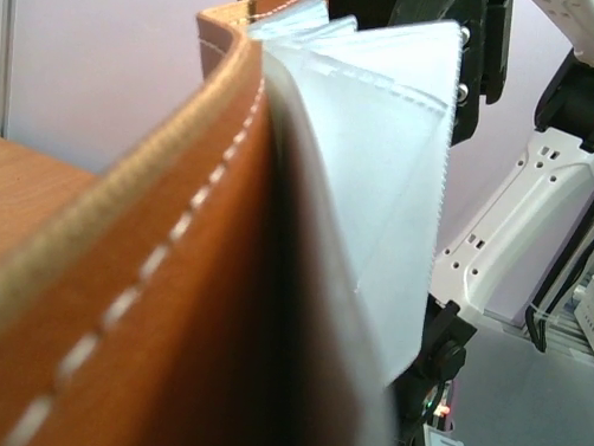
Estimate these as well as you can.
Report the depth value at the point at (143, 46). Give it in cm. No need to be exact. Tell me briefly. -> 73 centimetres from the camera.
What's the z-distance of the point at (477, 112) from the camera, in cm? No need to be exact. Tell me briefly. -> The depth is 17 centimetres.
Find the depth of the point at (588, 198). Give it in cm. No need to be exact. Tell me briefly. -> About 71 centimetres.
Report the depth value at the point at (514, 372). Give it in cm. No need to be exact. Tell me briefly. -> It's about 67 centimetres away.
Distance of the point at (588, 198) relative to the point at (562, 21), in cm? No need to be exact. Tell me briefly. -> Just about 45 centimetres.
